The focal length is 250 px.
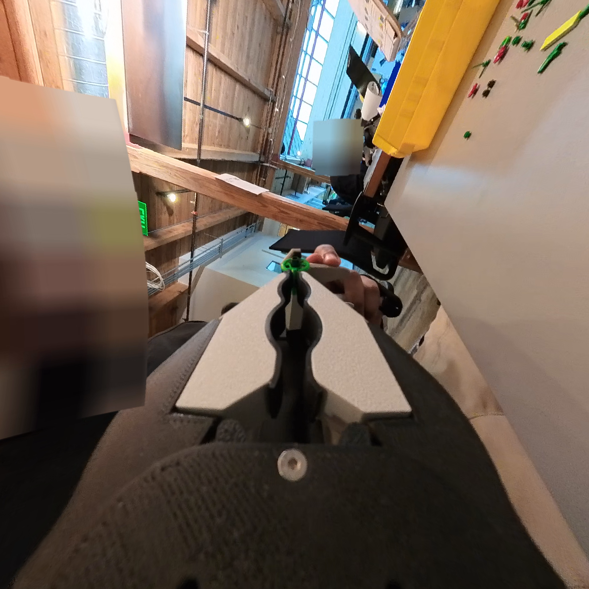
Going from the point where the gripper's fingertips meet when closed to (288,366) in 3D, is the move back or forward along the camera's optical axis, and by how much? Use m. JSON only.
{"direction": "forward", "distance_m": 0.144}

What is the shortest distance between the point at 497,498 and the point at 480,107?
392 mm

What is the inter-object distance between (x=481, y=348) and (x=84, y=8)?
106.74 inches

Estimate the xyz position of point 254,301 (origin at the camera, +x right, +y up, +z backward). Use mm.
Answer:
(-17, -3, -105)

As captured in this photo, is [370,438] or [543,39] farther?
[543,39]

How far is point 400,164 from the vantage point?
757mm

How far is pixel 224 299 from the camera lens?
4611 millimetres

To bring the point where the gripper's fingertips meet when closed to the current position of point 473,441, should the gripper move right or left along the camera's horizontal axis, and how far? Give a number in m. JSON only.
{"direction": "right", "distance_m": 0.042}

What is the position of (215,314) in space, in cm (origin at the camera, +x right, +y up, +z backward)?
(-148.5, -38.2, -462.7)

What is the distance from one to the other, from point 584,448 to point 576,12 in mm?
288

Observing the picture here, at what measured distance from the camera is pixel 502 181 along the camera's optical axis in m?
0.187

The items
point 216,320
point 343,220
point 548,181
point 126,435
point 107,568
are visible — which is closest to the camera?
point 107,568

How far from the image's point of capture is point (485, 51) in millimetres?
346

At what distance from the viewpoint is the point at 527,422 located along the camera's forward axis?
0.104 meters

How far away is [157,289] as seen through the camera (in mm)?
3830

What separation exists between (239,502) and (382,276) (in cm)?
130.3

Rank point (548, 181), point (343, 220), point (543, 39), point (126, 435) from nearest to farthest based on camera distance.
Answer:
point (126, 435) → point (548, 181) → point (543, 39) → point (343, 220)

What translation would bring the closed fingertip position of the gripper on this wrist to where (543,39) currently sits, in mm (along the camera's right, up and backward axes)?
(208, 199, -54)

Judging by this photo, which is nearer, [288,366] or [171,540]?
[171,540]

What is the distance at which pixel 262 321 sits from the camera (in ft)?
0.307

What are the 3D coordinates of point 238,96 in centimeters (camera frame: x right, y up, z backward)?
(-104.9, 373.1, -465.6)

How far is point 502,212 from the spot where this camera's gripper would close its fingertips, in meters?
0.155

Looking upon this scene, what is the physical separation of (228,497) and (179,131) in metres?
3.019

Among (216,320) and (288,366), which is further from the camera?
(288,366)

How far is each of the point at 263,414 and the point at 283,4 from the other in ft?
23.437

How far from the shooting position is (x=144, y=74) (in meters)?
2.054

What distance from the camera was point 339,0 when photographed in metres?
4.929
